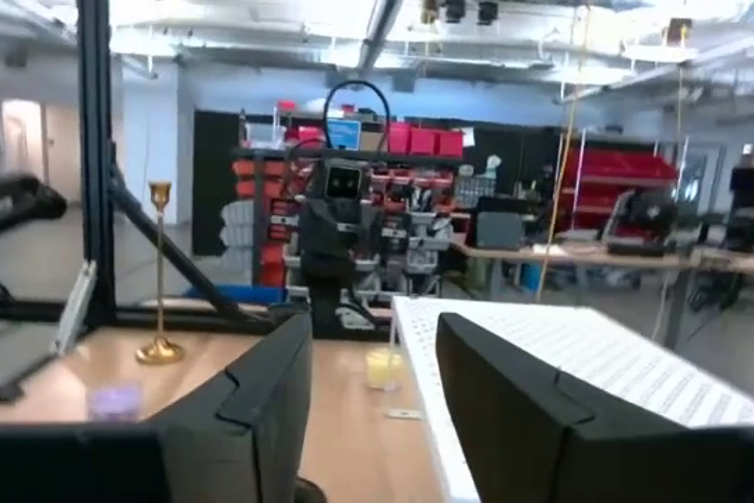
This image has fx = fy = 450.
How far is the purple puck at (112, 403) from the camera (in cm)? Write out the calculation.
Real span ≈ 4.9 cm
Endpoints: (88, 403), (141, 403)
Span in pixels = 141 - 88 = 53 px
Distance = focal length × real span / span in pixels = 450 × 4.9 / 53 = 41.6 cm
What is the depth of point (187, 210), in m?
4.637
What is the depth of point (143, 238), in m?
0.783
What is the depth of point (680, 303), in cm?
254.2
